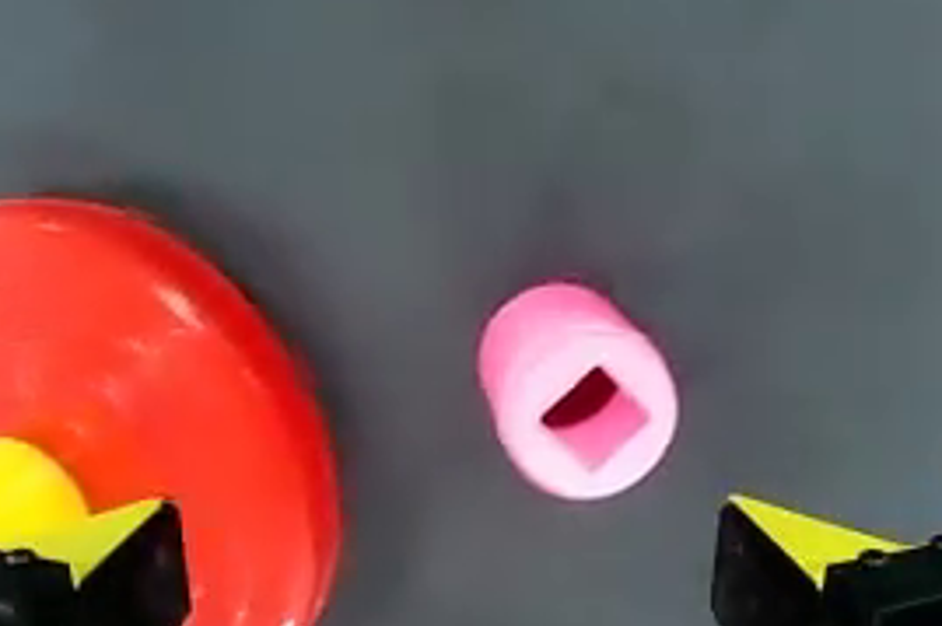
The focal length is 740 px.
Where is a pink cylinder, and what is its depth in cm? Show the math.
Position in the image: (576, 382)
Edges: (509, 454), (635, 328)
Size in the image = sqrt((635 - 509)^2 + (454 - 328)^2) = 178 px
Physical size ≈ 3.5 cm
Depth = focal length * physical size / size in the image = 740 * 3.5 / 178 = 14.6 cm
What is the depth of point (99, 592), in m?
0.073
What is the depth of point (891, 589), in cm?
6.6
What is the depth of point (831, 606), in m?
0.071
